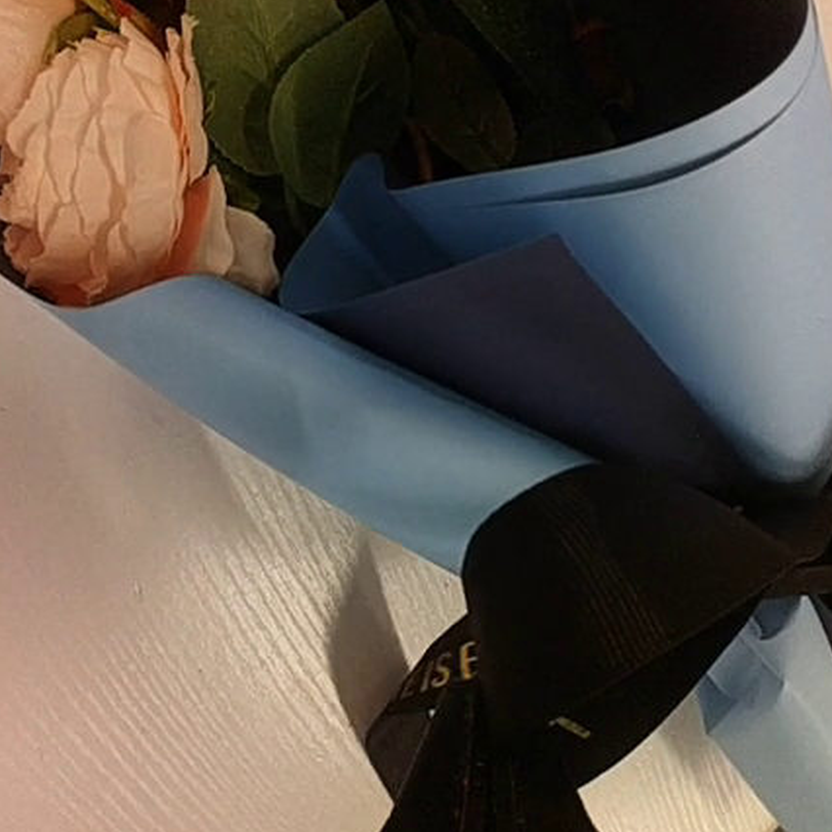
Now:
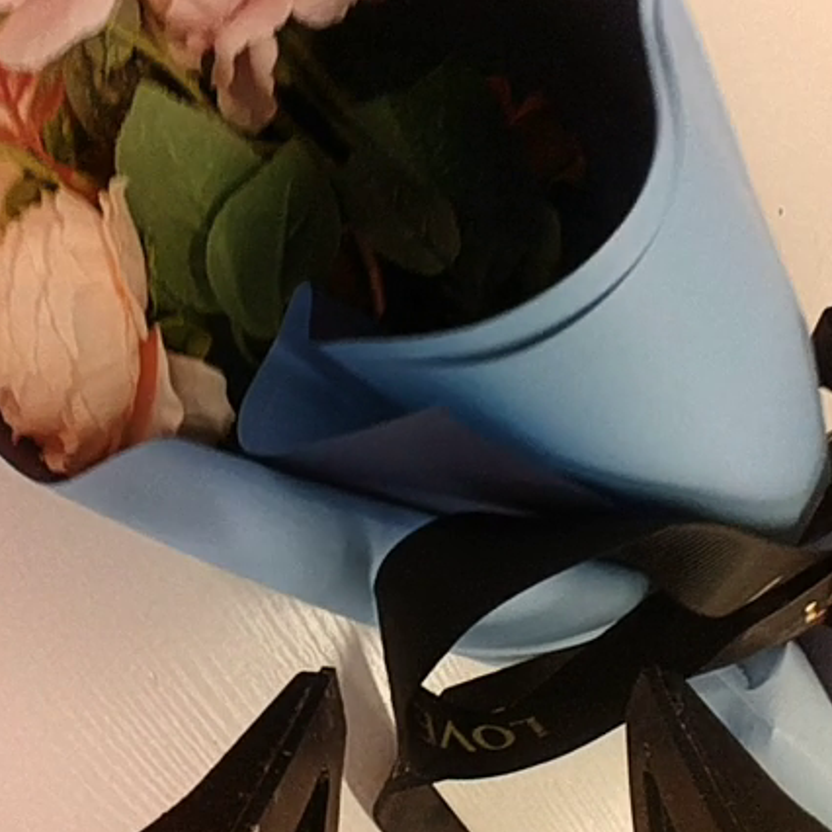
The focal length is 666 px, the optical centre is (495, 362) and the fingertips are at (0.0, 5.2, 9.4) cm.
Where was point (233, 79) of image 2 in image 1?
out of view
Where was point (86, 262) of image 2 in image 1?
[147, 89]
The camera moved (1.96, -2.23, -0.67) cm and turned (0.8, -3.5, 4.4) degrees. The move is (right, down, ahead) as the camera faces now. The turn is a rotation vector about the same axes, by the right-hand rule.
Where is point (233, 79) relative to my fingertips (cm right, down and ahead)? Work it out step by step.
In image 1: out of view, so can't triangulate
Depth by eye ≈ 12.4 cm
Right of the camera ≈ -5.5 cm
Down from the camera ≈ -6.0 cm
From the fingertips = (right, down, depth) − fingertips = (-5.5, -6.0, 12.4) − (0.0, 5.2, 9.4) = (-5.5, -11.2, 3.0) cm
Between the fingers? no
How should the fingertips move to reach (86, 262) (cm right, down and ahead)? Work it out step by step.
In image 1: (147, 89)
Lens distortion: too large to triangulate
Depth by eye ≈ 10.9 cm
Right of the camera ≈ -7.7 cm
Down from the camera ≈ -1.9 cm
From the fingertips = (right, down, depth) − fingertips = (-7.7, -1.9, 10.9) − (0.0, 5.2, 9.4) = (-7.7, -7.1, 1.5) cm
Between the fingers? no
